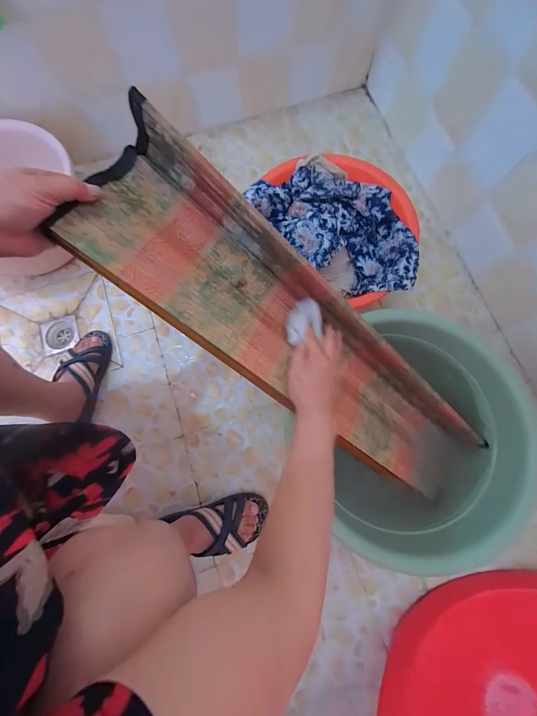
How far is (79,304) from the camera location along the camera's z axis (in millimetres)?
677

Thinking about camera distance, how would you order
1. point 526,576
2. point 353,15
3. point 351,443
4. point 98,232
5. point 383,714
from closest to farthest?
point 98,232 → point 351,443 → point 526,576 → point 383,714 → point 353,15

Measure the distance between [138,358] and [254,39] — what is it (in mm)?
942

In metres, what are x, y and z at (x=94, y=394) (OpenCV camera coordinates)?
(-0.430, 0.090, 0.619)

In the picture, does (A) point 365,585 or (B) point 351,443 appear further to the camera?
(A) point 365,585

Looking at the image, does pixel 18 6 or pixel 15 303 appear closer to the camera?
pixel 18 6

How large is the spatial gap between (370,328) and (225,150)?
746mm

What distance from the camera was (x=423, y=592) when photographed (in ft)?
1.74

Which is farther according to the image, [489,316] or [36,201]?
[489,316]

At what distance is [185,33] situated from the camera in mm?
591

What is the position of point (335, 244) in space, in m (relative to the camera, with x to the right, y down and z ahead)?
(0.151, -0.257, 0.568)

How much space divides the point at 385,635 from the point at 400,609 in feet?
0.19

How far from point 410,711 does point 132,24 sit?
5.359ft

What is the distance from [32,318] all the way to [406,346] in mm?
949

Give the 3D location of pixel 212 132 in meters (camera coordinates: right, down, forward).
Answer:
(-0.171, -0.691, 0.769)

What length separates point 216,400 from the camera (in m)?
0.64

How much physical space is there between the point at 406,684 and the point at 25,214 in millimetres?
1134

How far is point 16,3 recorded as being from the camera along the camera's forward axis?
45.2 centimetres

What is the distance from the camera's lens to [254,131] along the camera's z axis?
2.465ft

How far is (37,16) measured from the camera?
474 millimetres

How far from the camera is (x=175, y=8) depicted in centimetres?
54.4

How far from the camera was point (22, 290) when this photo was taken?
0.66m

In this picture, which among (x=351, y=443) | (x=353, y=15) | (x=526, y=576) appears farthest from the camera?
(x=353, y=15)
